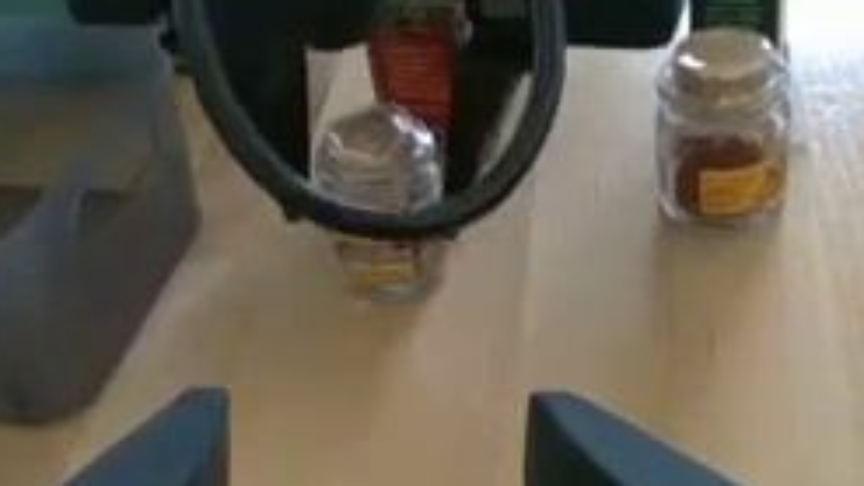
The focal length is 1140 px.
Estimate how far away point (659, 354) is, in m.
0.35
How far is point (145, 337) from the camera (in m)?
0.41
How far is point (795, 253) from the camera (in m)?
0.36
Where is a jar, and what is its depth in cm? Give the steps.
Pixel: (722, 85)
Opposite edges: (722, 29), (722, 225)
Size in pixels = 225 - 29 = 196 px
Actual size ≈ 6.4 cm
Distance from the camera = focal length · actual size / size in pixels = 1140 · 6.4 / 196 = 37.2 cm
